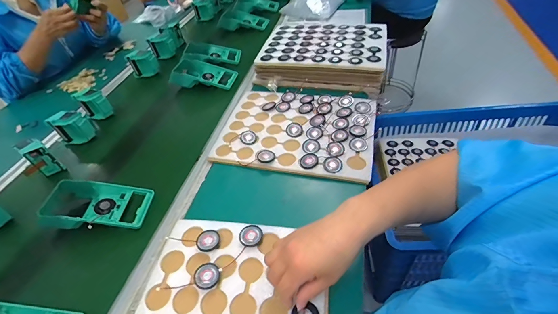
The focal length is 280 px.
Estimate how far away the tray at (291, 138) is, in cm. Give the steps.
Opposite edges: (219, 135), (373, 157)
Physical size ≈ 34.0 cm
Size in pixels = √((373 - 219)² + (157 - 135)²) = 156 px
Depth = focal length · physical size / size in pixels = 280 · 34.0 / 156 = 61.0 cm
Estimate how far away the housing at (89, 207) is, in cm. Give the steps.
Opposite edges: (43, 203), (148, 210)
Physical size ≈ 19.0 cm
Size in pixels = √((148 - 43)² + (210 - 203)²) = 105 px
Depth = focal length · physical size / size in pixels = 280 · 19.0 / 105 = 50.7 cm
